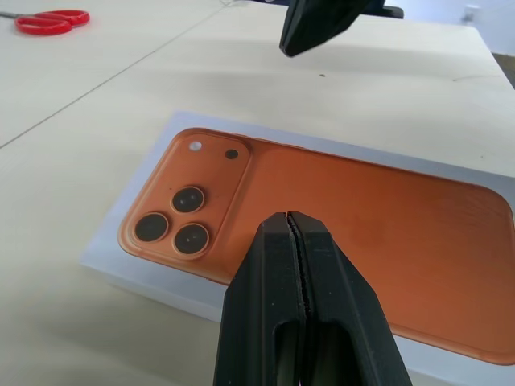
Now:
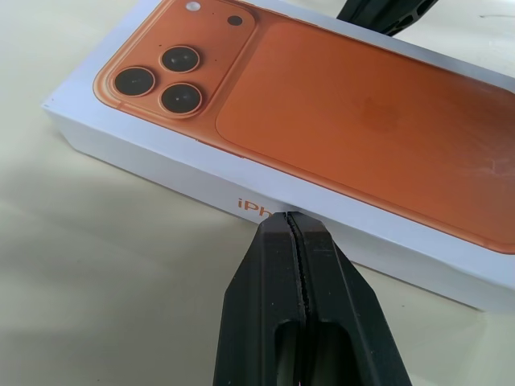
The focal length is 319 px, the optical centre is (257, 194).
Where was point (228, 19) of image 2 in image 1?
[226, 154]
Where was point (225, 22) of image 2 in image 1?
[223, 157]
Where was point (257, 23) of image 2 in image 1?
[250, 154]
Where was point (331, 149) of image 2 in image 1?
hidden
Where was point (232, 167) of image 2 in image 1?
hidden
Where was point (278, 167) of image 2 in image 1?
hidden
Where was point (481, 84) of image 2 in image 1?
[456, 179]
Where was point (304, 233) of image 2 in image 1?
on the gripper
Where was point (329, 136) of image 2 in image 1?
hidden
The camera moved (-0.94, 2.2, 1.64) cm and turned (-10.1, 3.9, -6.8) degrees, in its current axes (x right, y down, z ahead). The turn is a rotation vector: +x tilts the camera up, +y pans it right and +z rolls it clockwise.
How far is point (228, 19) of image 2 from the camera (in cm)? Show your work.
Same point in image 1: (226, 154)
Lens distortion: small
With the camera's turn undone = (226, 154) rotated by (10.1, -3.9, 6.8) degrees = (211, 89)
Parallax in y = 89 - 19 = 70 px
Pixels from centre = 89 - 194 = -105 px
Depth = (focal length · move down - pixels from centre · move ahead) / parallax = (319 · 2.2 - (-105) · 1.64) / 70 = (701.8 - (-172.2)) / 70 = 874 / 70 = 12.5 cm
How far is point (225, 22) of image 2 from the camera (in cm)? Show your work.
Same point in image 1: (223, 157)
Lens distortion: small
With the camera's turn undone = (223, 157) rotated by (10.1, -3.9, 6.8) degrees = (207, 92)
Parallax in y = 92 - 22 = 70 px
Pixels from centre = 92 - 194 = -102 px
Depth = (focal length · move down - pixels from centre · move ahead) / parallax = (319 · 2.2 - (-102) · 1.64) / 70 = (701.8 - (-167.28)) / 70 = 869.08 / 70 = 12.4 cm
